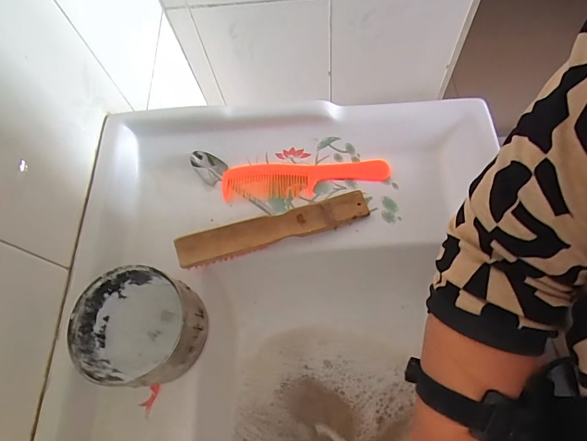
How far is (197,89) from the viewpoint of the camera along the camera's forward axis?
81.0 cm

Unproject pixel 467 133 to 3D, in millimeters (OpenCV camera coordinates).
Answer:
(209, -105, 442)

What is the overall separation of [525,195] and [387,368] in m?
0.316

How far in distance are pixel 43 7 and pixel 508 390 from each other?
512mm

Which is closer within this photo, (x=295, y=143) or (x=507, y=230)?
(x=507, y=230)

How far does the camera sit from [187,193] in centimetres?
45.7

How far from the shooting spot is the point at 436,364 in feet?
0.918

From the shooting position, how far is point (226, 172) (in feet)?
1.488

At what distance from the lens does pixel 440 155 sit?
0.450 m

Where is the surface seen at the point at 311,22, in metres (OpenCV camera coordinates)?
(0.032, -0.348, 0.655)

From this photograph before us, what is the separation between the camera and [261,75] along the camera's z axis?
31.93 inches

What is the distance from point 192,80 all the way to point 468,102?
56.2 cm

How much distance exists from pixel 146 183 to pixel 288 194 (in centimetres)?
17.0

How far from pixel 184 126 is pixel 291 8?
0.334 m

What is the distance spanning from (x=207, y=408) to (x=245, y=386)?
51 millimetres

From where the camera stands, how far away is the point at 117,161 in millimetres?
446

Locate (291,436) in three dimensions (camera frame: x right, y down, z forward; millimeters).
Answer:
(-2, 254, 441)

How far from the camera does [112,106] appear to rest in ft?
1.554

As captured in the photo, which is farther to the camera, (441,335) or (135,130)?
(135,130)

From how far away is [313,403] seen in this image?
453 mm

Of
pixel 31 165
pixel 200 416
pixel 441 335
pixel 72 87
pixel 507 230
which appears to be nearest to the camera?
pixel 507 230

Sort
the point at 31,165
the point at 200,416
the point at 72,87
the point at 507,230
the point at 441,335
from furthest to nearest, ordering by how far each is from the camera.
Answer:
1. the point at 200,416
2. the point at 72,87
3. the point at 31,165
4. the point at 441,335
5. the point at 507,230

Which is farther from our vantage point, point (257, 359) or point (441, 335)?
point (257, 359)
